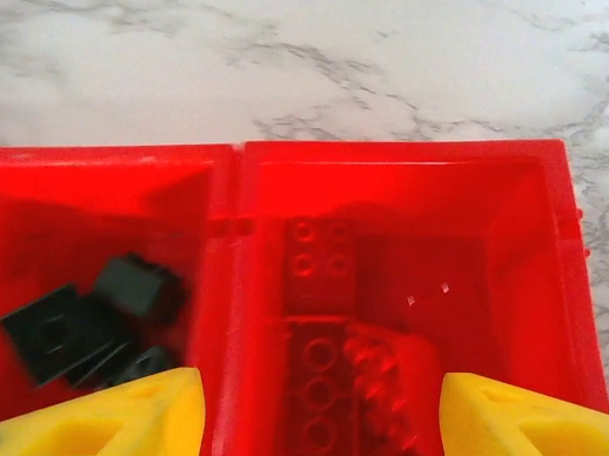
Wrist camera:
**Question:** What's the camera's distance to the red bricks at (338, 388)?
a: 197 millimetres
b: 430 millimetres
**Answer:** a

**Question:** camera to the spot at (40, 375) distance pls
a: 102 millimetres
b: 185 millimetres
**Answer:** b

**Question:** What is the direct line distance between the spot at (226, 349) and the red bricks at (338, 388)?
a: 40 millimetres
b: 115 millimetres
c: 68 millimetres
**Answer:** c

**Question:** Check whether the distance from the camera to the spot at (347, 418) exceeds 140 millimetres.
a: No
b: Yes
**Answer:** b

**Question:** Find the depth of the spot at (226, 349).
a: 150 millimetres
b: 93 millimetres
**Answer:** a

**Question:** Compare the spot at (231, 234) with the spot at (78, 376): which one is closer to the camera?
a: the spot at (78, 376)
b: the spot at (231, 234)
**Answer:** b

